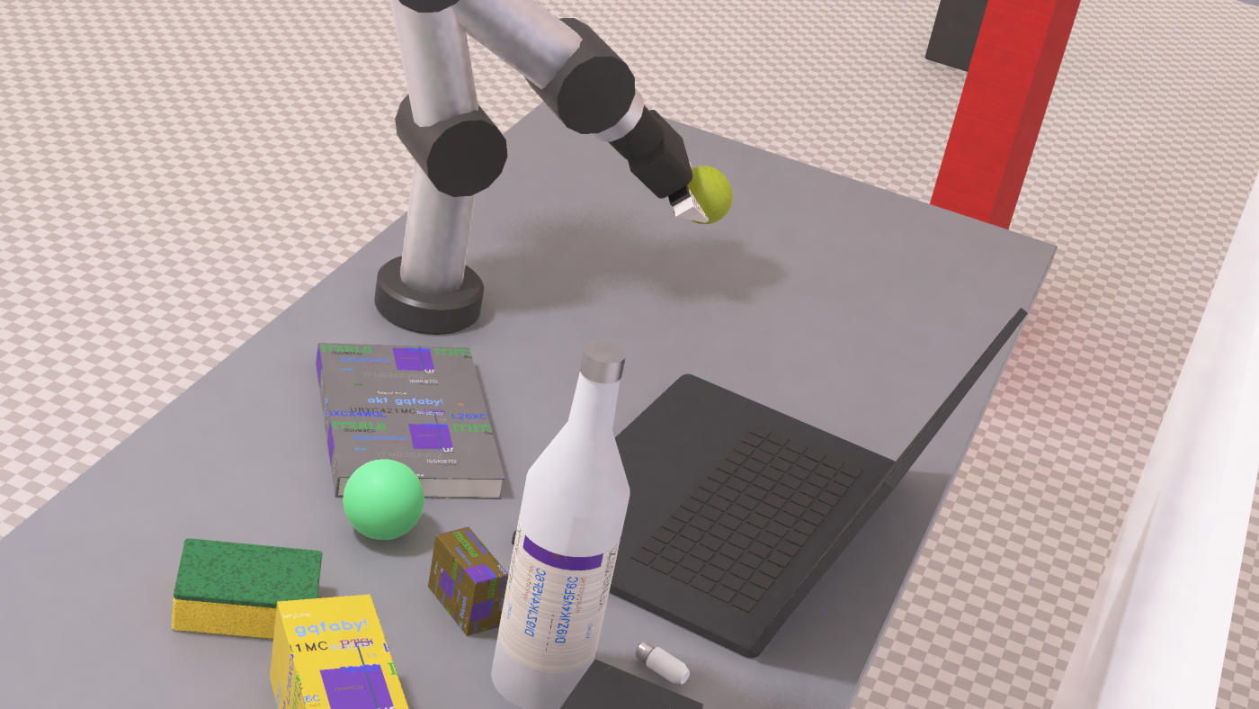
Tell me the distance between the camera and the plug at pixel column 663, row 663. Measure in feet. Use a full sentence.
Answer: From the lens, the plug at pixel column 663, row 663 is about 4.9 ft away.
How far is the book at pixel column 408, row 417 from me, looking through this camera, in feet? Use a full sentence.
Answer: The distance from the camera to the book at pixel column 408, row 417 is 5.6 ft.
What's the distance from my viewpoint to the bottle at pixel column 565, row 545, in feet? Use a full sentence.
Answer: In this image, the depth of the bottle at pixel column 565, row 545 is roughly 4.4 ft.
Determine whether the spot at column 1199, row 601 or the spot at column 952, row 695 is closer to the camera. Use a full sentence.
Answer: Of the spot at column 1199, row 601 and the spot at column 952, row 695, nearest the camera position is the spot at column 1199, row 601.
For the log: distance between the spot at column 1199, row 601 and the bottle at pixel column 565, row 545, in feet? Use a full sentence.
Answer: In the real scene, the spot at column 1199, row 601 and the bottle at pixel column 565, row 545 are separated by 1.5 ft, point to point.
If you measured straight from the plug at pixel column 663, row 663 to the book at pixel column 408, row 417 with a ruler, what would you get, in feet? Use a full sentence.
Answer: The plug at pixel column 663, row 663 and the book at pixel column 408, row 417 are 1.2 ft apart.
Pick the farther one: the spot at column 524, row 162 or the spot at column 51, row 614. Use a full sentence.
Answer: Depth comparison of the spot at column 524, row 162 and the spot at column 51, row 614: the farther is the spot at column 524, row 162.
